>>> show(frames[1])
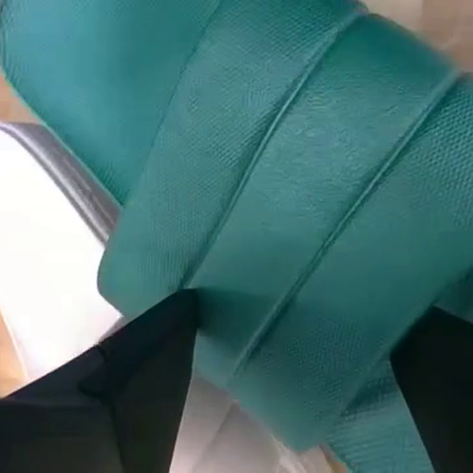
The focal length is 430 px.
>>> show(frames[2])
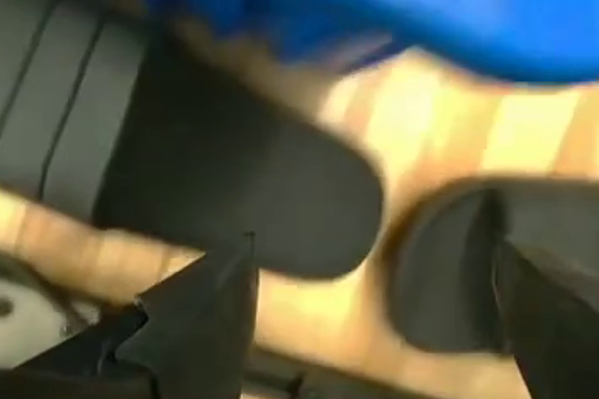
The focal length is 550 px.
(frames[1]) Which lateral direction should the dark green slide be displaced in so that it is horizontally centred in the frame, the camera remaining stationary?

left

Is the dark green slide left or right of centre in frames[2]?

left

